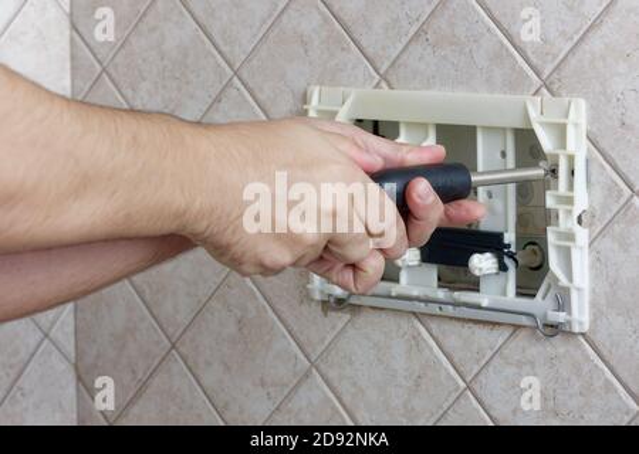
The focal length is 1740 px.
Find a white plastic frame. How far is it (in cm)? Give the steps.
Position in the image: (501, 203)
Opposite edges: (405, 92), (578, 331)
Apparent size = √((578 - 405)² + (331 - 92)²) = 295 px
Real size ≈ 20.6 cm
Depth = focal length · real size / apparent size = 1740 · 20.6 / 295 = 121.5 cm
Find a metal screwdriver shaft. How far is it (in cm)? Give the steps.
Position in the image: (507, 176)
Opposite edges: (470, 179), (548, 172)
Apparent size = √((548 - 470)² + (179 - 172)²) = 78 px
Real size ≈ 5.2 cm
Depth = focal length · real size / apparent size = 1740 · 5.2 / 78 = 116.0 cm
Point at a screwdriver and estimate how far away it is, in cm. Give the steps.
Position in the image: (453, 179)
Opposite edges: (375, 182), (553, 173)
Apparent size = √((553 - 375)² + (182 - 173)²) = 178 px
Real size ≈ 11.1 cm
Depth = focal length · real size / apparent size = 1740 · 11.1 / 178 = 108.5 cm
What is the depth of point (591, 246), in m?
1.183
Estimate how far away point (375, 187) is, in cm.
104.6
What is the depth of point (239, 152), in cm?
100.8
